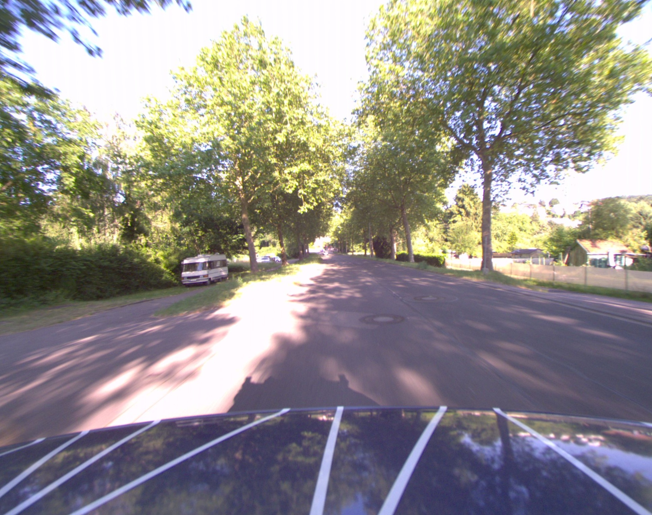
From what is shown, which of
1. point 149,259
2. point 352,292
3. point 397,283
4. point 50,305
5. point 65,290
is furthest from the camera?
point 149,259

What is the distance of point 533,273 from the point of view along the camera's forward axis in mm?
21709

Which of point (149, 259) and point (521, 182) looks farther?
point (149, 259)

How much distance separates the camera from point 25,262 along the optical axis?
49.1ft

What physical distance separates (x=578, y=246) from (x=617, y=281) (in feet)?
58.9

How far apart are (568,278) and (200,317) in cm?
2091

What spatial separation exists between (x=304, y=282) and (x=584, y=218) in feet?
110

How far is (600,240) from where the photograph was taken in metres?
28.8

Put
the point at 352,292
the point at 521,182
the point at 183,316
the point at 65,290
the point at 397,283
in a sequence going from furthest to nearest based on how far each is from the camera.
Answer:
the point at 521,182 → the point at 65,290 → the point at 397,283 → the point at 352,292 → the point at 183,316

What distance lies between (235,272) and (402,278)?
3097 centimetres

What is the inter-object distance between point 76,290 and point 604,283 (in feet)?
97.7

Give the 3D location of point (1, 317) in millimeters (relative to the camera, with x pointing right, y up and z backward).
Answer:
(-13274, -2462, -13261)

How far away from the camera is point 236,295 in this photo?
1168 centimetres

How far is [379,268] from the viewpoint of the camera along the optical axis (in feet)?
79.9

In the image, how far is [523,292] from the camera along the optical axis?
10.1 m

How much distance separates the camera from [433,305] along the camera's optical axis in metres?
8.45

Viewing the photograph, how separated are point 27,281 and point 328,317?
53.2 feet

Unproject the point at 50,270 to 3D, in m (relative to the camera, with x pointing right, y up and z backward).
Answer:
(-13.95, -0.65, -16.24)

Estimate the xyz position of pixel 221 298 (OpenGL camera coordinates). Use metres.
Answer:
(-3.79, -1.50, -11.39)

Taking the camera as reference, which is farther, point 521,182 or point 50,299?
point 521,182

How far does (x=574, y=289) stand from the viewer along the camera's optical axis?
17083 mm

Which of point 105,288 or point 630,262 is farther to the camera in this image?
point 630,262

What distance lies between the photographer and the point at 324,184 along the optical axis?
23.0m
